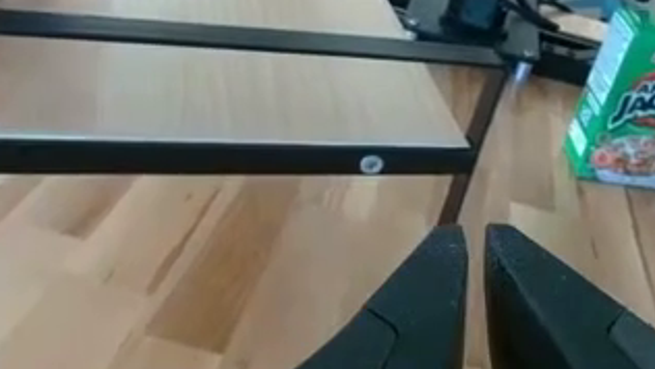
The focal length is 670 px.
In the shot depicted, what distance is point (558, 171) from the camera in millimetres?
482

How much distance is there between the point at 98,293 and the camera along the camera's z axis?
0.34m

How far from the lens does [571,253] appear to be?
41.2 cm

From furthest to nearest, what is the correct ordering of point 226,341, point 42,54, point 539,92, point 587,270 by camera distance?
1. point 539,92
2. point 587,270
3. point 226,341
4. point 42,54

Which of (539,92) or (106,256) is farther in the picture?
(539,92)

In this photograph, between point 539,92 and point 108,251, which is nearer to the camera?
point 108,251

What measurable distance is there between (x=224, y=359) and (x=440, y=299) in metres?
0.26

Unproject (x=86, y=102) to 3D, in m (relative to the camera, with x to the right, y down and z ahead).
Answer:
(-0.069, -0.024, 0.205)

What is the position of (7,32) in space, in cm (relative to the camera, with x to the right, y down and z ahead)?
(-7.5, -3.6, 16.8)

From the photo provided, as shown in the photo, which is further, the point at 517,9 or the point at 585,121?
the point at 517,9

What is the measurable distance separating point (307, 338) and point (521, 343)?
0.861 ft

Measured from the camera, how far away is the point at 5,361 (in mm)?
307

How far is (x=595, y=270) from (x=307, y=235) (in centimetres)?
17.9

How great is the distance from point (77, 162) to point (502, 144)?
14.38 inches

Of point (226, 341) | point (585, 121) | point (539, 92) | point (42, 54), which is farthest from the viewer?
point (539, 92)

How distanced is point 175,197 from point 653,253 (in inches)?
11.95

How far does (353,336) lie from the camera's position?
69 mm

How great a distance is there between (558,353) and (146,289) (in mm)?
303

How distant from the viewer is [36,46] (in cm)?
22.3

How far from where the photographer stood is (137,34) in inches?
6.83

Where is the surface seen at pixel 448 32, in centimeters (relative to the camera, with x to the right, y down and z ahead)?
(11.1, -13.9, 59.6)

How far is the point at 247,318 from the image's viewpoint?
0.34 metres

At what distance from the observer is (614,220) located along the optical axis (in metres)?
0.44
